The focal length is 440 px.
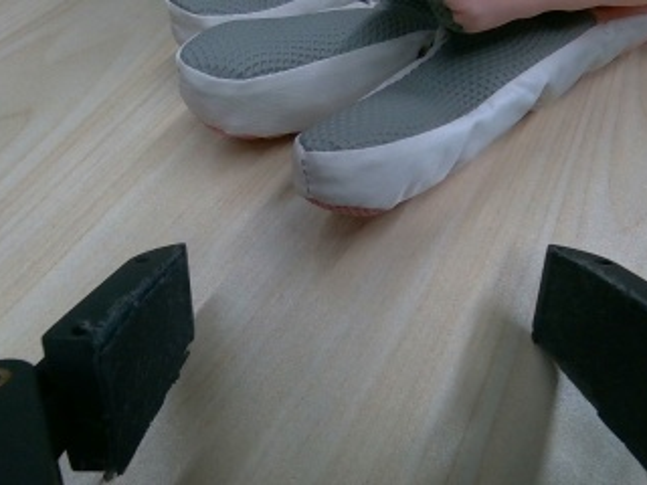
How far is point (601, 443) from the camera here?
95 mm

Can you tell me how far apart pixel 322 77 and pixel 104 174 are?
6.8cm

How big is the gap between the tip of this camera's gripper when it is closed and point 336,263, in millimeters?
7

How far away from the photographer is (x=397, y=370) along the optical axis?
0.101 meters

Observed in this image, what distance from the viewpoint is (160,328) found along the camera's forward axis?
0.245ft

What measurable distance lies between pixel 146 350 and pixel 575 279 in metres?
0.074

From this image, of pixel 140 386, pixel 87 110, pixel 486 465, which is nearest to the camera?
pixel 140 386

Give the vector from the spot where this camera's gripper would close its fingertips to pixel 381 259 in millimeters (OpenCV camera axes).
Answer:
(5, -3, 1)

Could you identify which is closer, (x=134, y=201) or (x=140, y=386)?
(x=140, y=386)

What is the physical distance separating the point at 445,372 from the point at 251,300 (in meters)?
0.049

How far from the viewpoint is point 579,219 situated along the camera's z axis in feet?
0.394

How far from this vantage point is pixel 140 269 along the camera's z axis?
7.6 cm

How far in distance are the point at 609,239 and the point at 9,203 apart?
6.51 inches

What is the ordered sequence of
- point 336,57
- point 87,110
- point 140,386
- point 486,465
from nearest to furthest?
point 140,386 → point 486,465 → point 336,57 → point 87,110

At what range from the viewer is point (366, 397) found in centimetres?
9.9

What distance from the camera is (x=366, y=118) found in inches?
3.92

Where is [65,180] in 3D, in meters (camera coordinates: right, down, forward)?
(-0.074, -0.018, 0.125)

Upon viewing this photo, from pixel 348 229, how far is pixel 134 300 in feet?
0.209

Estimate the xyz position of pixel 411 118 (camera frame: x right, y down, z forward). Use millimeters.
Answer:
(20, -28, 100)

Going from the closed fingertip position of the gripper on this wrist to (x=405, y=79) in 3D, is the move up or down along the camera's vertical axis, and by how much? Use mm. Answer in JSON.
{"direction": "up", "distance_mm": 49}

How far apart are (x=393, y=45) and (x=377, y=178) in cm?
4.5

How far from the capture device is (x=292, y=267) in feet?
0.371

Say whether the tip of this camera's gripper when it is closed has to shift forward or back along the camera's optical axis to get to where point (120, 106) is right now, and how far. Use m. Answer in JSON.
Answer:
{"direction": "forward", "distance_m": 0.025}

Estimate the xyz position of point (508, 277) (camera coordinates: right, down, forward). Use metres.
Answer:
(0.047, 0.009, 0.112)

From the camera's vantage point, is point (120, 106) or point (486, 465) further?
point (120, 106)

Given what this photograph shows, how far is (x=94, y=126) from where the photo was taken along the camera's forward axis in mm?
135
